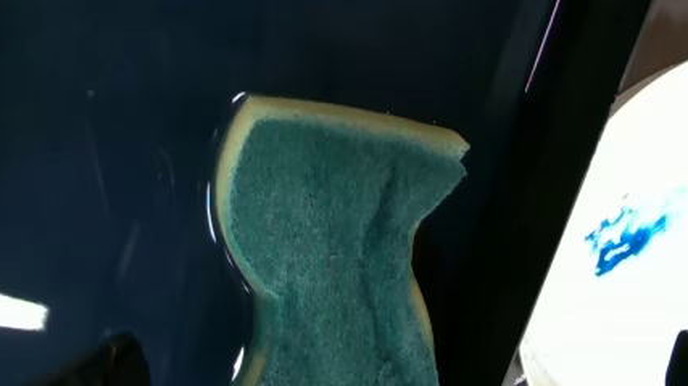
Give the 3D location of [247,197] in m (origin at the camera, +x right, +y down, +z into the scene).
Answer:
(-0.025, 0.001, 0.141)

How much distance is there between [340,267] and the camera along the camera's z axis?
155mm

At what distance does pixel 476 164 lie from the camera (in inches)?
7.22

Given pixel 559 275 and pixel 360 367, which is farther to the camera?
pixel 559 275

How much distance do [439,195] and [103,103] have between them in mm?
98

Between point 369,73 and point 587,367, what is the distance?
0.17m

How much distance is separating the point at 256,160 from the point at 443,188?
0.05m

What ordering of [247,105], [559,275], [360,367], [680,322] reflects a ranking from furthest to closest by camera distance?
[680,322], [559,275], [360,367], [247,105]

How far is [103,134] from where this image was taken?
157 mm

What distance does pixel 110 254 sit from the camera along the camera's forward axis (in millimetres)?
169

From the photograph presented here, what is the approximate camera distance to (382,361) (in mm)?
169

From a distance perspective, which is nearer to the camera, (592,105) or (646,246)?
(592,105)

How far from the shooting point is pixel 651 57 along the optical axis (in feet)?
0.62

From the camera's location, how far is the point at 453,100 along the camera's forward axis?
175mm

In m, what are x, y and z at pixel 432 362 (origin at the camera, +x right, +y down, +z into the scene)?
(0.030, 0.057, 0.173)

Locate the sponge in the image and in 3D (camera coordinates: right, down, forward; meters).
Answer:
(327,271), at (-0.004, 0.022, 0.154)

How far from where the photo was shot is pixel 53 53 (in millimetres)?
147

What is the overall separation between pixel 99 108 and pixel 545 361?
0.20m
